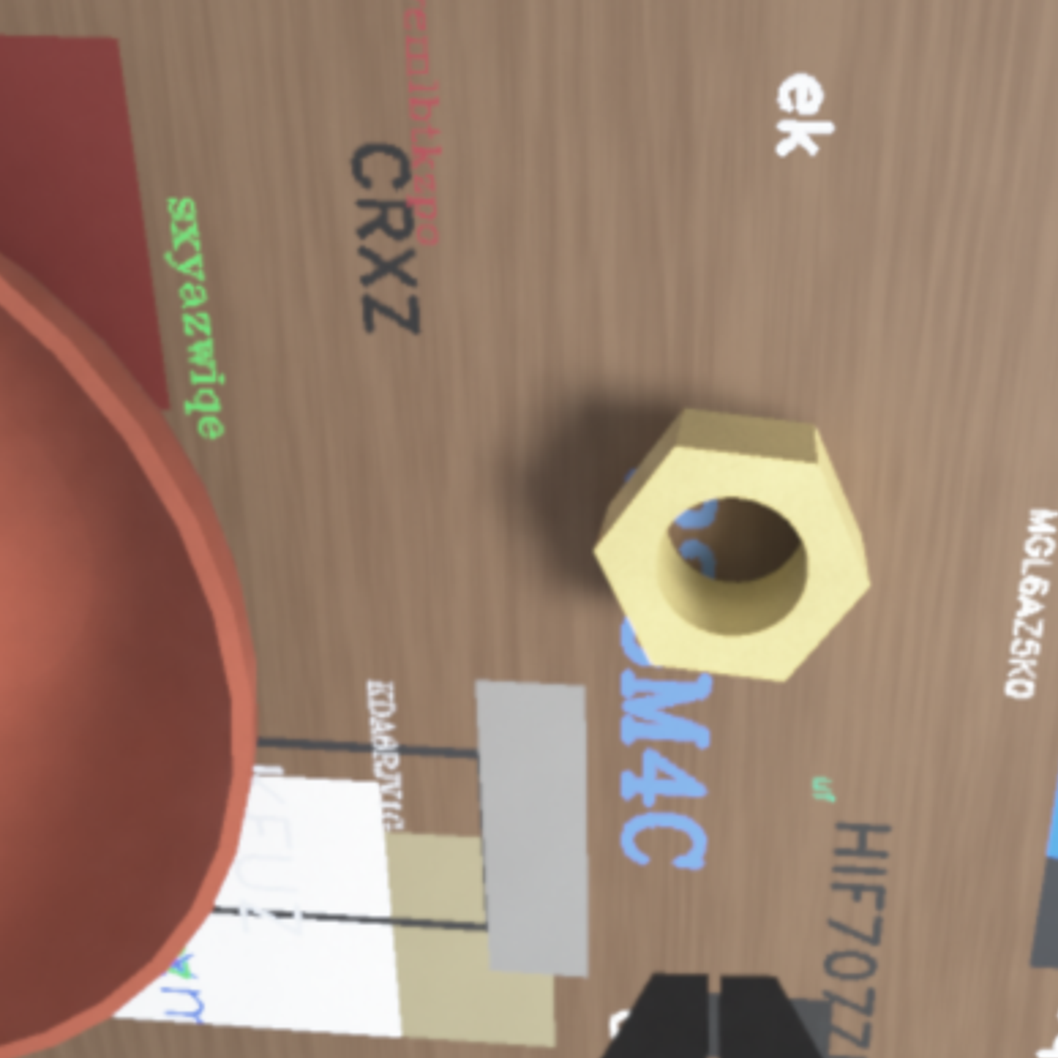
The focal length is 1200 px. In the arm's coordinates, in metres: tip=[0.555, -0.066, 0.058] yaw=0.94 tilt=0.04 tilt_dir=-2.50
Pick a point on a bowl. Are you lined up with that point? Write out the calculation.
Bowl: pixel (1, 655)
Where the gripper would land: (744, 485)
Gap right in the picture ≈ -0.140 m
Gap up in the picture ≈ -0.038 m
Picture right, in the arm's axes = (cos(yaw), sin(yaw)) = (cos(0.94), sin(0.94)) = (0.590, 0.808)
Picture up, in the arm's axes = (-sin(yaw), cos(yaw)) = (-0.808, 0.590)
Move = gap right × picture right + gap up × picture up = -0.140 × (0.590, 0.808) + (-0.038) × (-0.808, 0.590) = (-0.052, -0.136) m
Target = tip + move = (0.555, -0.066) + (-0.052, -0.136) = (0.503, -0.202) m
Length of the move = √((-0.052)² + (-0.136)²) = 0.146 m
Lined up (within 0.02 m)? 0.146 ≥ 0.02, so no
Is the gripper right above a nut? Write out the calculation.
Nut: pixel (721, 609)
Where the gripper would land: (744, 485)
Gap right in the picture ≈ -0.004 m
Gap up in the picture ≈ -0.019 m
Picture right, in the arm's axes = (cos(yaw), sin(yaw)) = (cos(0.94), sin(0.94)) = (0.590, 0.808)
Picture up, in the arm's axes = (-sin(yaw), cos(yaw)) = (-0.808, 0.590)
Move = gap right × picture right + gap up × picture up = -0.004 × (0.590, 0.808) + (-0.019) × (-0.808, 0.590) = (0.013, -0.014) m
Target = tip + move = (0.555, -0.066) + (0.013, -0.014) = (0.568, -0.080) m
Length of the move = √(0.013² + (-0.014)²) = 0.019 m
Lined up (within 0.02 m)? 0.019 < 0.02, so yes
